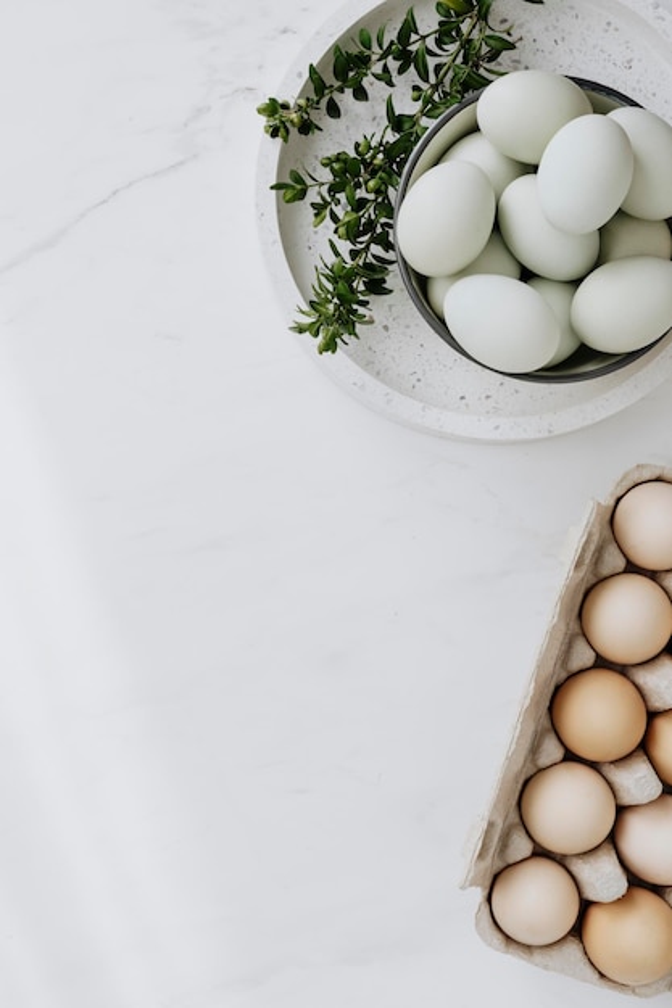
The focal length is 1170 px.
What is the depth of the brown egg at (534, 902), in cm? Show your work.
Edges: (535, 855), (535, 947)
Real size ≈ 6.3 cm
Size in the image = 947 - 855 = 92 px
Depth = focal length * real size / size in the image = 1170 * 6.3 / 92 = 80.1 cm
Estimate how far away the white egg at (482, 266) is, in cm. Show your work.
Edges: (429, 306), (511, 253)
Real size ≈ 6.6 cm
Size in the image = sqrt((511 - 429)^2 + (306 - 253)^2) = 98 px
Depth = focal length * real size / size in the image = 1170 * 6.6 / 98 = 78.8 cm
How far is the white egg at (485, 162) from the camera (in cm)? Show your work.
Edges: (454, 144), (508, 185)
Real size ≈ 4.7 cm
Size in the image = sqrt((508 - 454)^2 + (185 - 144)^2) = 68 px
Depth = focal length * real size / size in the image = 1170 * 4.7 / 68 = 80.9 cm
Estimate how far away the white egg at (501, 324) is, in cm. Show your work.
Edges: (446, 325), (559, 325)
Real size ≈ 7.4 cm
Size in the image = 559 - 446 = 113 px
Depth = focal length * real size / size in the image = 1170 * 7.4 / 113 = 76.6 cm
